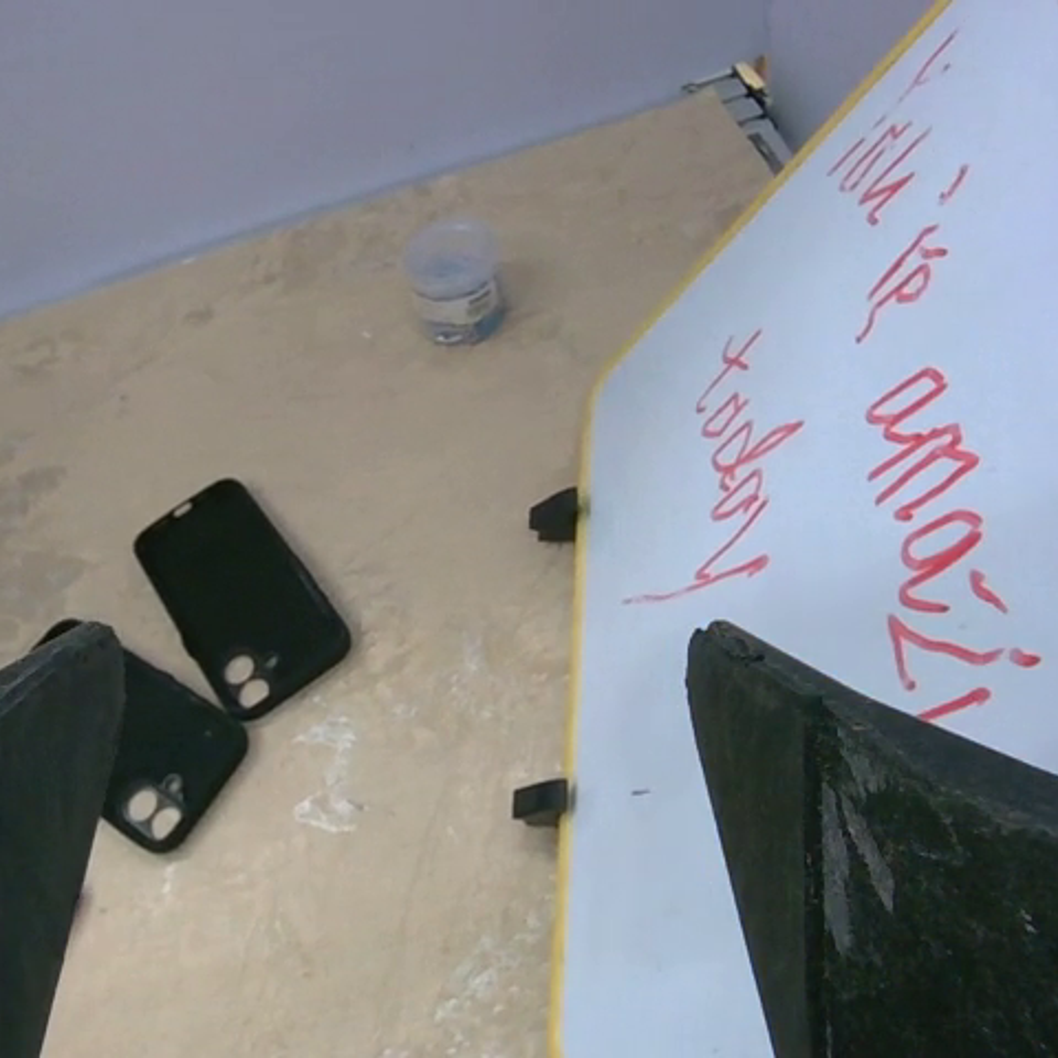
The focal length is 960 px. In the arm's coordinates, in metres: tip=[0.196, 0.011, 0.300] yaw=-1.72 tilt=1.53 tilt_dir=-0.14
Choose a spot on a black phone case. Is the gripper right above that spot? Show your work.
Black phone case: pixel (263, 629)
Spot straight below the gripper: (572, 992)
Offset right in the picture ~ -0.149 m
Offset up in the picture ~ 0.191 m
Picture right, in the arm's axes = (cos(yaw), sin(yaw)) = (cos(-1.72), sin(-1.72)) = (-0.149, -0.989)
Picture up, in the arm's axes = (-sin(yaw), cos(yaw)) = (0.989, -0.149)
Move = offset right * picture right + offset up * picture up = -0.149 * (-0.149, -0.989) + 0.191 * (0.989, -0.149) = (0.211, 0.119) m
Goal = tip + move = (0.196, 0.011) + (0.211, 0.119) = (0.407, 0.130) m
Length of the move = sqrt(0.211**2 + 0.119**2) = 0.242 m
Lined up (within 0.02 m)? 0.242 >= 0.02, so no
